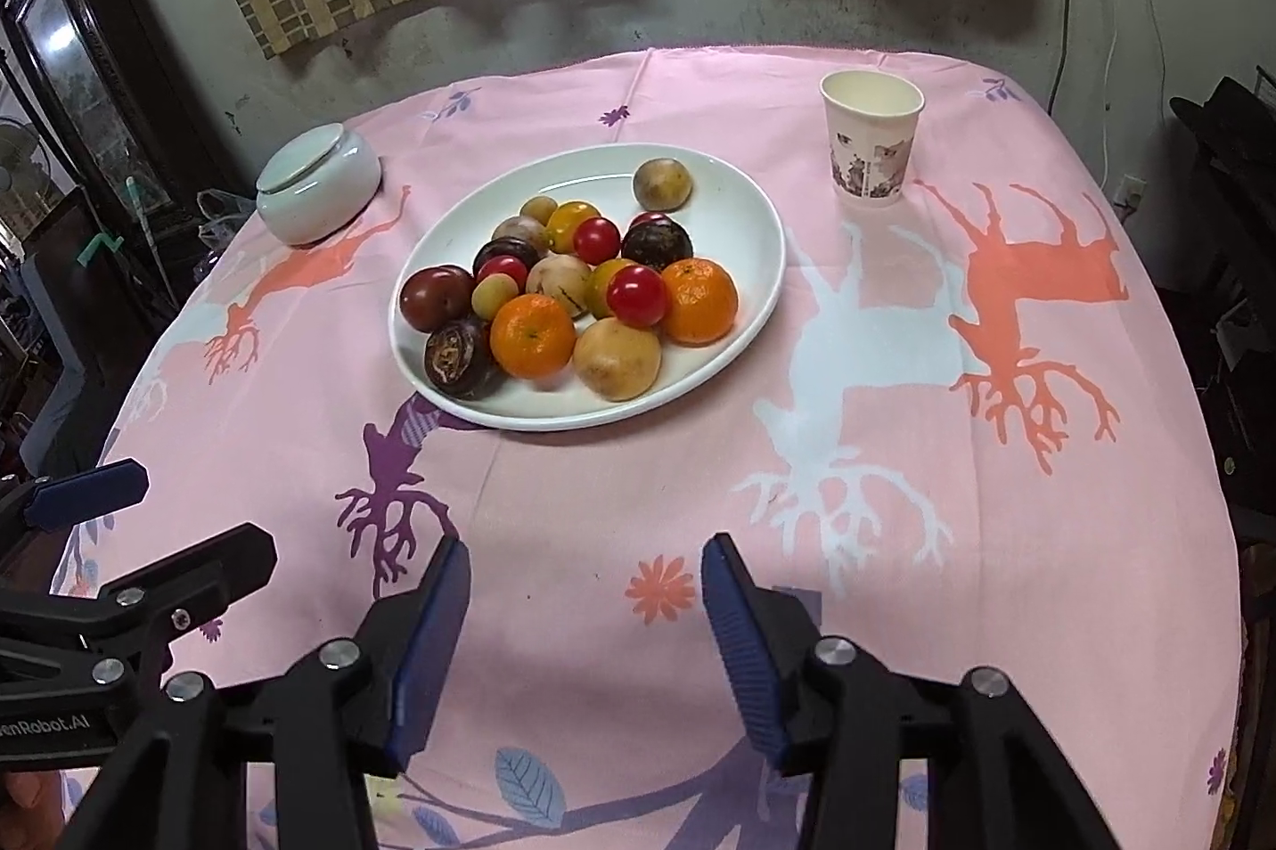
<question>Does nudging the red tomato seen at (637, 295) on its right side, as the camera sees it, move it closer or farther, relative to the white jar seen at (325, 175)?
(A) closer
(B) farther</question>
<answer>(A) closer</answer>
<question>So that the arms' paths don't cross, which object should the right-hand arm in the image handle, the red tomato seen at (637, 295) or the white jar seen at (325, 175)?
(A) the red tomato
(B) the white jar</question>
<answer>(A) the red tomato</answer>
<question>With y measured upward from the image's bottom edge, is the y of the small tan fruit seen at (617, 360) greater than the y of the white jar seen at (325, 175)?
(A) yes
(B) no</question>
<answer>(B) no</answer>
